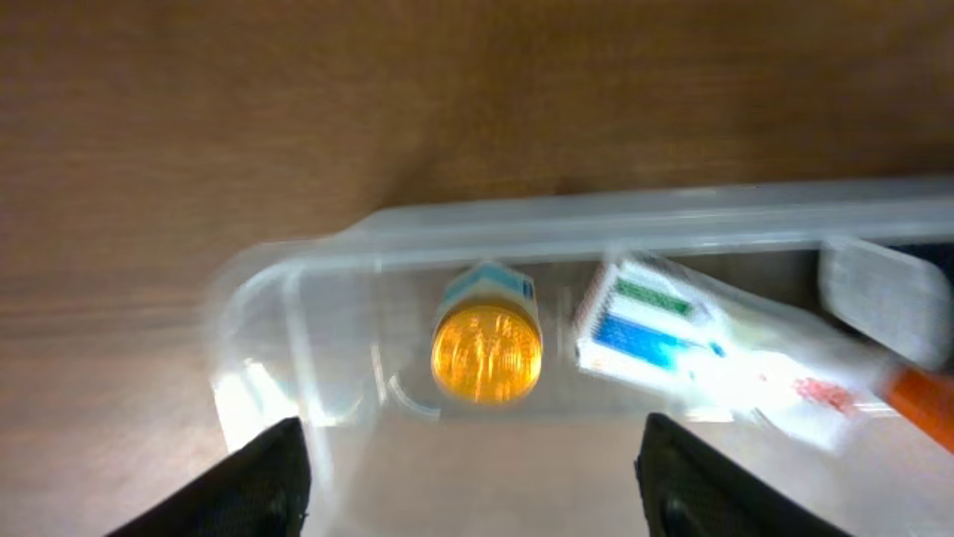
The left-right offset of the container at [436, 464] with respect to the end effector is 2.2 cm to the left.
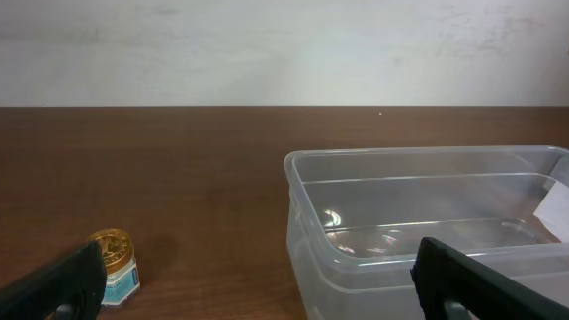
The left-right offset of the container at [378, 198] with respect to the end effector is 12.1 cm to the right.
